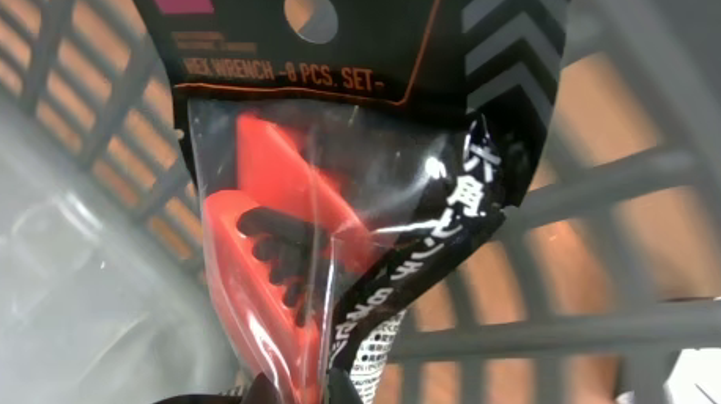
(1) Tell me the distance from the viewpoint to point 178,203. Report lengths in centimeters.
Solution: 21.7 centimeters
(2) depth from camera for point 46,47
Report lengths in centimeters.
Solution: 19.2 centimeters
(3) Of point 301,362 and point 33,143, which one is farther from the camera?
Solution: point 33,143
